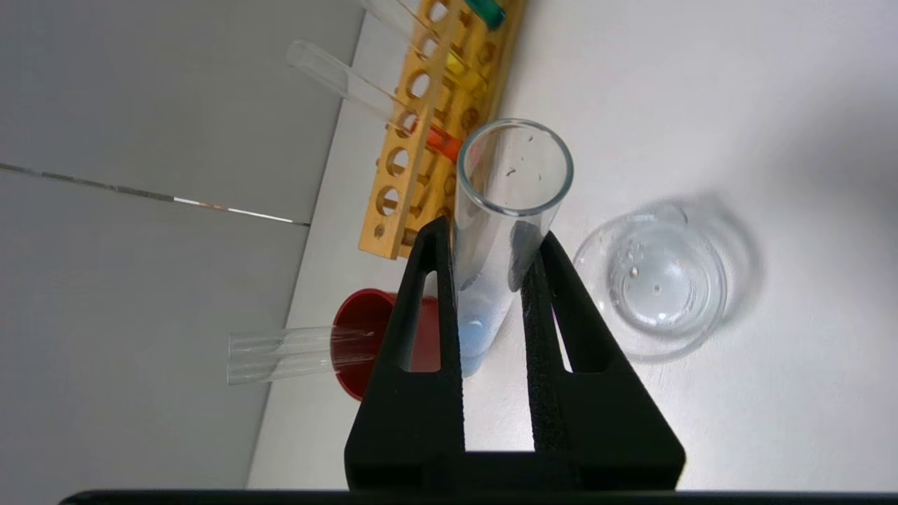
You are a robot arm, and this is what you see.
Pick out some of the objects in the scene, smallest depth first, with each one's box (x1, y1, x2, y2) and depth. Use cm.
- clear glass test tube: [286, 39, 462, 162], 26.2 cm
- clear glass beaker: [573, 194, 764, 363], 29.7 cm
- wooden test tube rack: [359, 0, 526, 260], 33.1 cm
- red plastic cup: [330, 288, 440, 400], 36.5 cm

